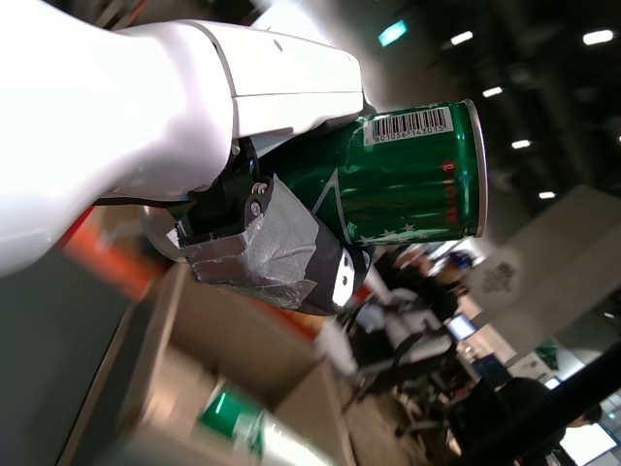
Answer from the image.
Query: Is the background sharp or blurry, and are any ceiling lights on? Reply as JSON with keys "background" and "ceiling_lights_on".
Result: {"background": "blurry", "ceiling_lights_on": true}
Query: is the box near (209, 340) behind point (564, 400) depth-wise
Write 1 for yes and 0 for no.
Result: 0
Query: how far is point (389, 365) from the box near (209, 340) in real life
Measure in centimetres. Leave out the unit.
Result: 131.1
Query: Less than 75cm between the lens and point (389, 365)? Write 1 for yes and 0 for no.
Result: 0
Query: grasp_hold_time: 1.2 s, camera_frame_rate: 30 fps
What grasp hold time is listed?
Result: The listed grasp hold time is 1.2 s.
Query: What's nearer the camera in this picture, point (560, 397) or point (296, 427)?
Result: point (296, 427)
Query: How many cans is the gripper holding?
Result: Just one.
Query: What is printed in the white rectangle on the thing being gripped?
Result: It has a black barcode with a row of digits beneath it.
